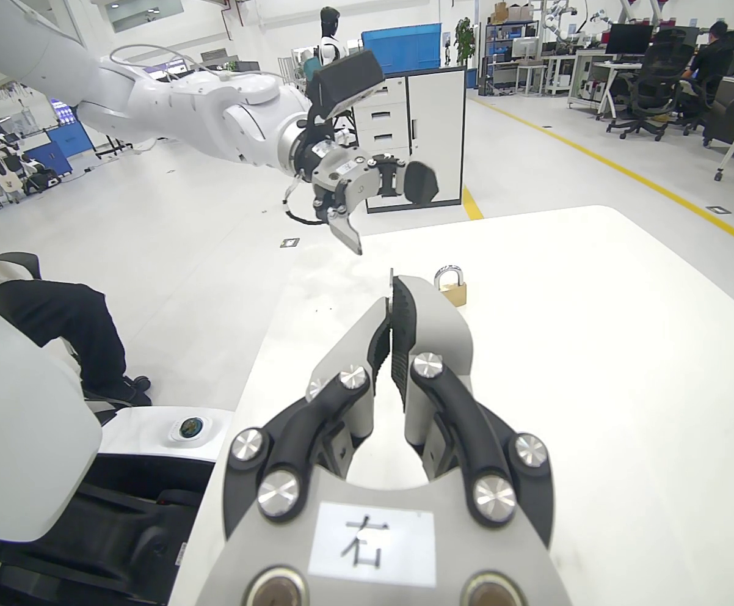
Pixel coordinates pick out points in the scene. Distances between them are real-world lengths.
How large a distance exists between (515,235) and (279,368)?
42.8 cm

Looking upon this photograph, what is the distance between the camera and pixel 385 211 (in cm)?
217.4

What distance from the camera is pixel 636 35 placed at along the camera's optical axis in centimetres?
281.7

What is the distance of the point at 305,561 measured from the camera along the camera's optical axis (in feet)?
0.183

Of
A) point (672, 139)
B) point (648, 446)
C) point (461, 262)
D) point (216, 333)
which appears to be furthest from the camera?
point (672, 139)

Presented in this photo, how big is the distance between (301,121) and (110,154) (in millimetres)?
6517

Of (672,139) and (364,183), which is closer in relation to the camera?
(364,183)

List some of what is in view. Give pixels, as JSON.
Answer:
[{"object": "key", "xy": [391, 277]}, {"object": "padlock", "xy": [450, 288]}]

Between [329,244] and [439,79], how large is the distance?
4.924 feet

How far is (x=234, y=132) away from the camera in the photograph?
346mm

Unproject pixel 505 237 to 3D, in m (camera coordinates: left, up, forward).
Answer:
(-0.240, 0.115, 0.483)

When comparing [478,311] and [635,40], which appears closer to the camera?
[478,311]

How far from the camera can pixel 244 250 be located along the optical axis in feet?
6.373

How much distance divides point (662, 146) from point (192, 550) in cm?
419.6

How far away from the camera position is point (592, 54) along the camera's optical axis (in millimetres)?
3385

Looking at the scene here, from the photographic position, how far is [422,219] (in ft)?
6.482

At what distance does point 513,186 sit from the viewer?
2.257 meters

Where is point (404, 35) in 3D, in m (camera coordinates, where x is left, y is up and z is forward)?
(-0.204, 1.445, 1.437)
